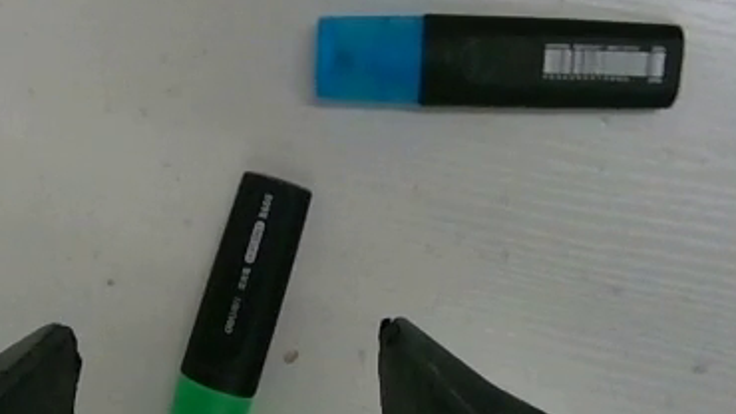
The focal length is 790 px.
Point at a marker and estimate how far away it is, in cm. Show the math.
Location: (243, 295)
Endpoints: (197, 312), (271, 335)
Span in pixels = √((271 − 197)² + (335 − 312)²) = 77 px
Real span ≈ 2.6 cm
Distance = focal length × real span / span in pixels = 790 × 2.6 / 77 = 26.7 cm
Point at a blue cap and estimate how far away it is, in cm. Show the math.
Location: (367, 52)
Endpoints: (317, 60), (420, 60)
Span in pixels = 420 − 317 = 103 px
Real span ≈ 3.1 cm
Distance = focal length × real span / span in pixels = 790 × 3.1 / 103 = 23.8 cm
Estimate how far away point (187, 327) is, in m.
0.278
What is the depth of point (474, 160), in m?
0.245
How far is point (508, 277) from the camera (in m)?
0.248
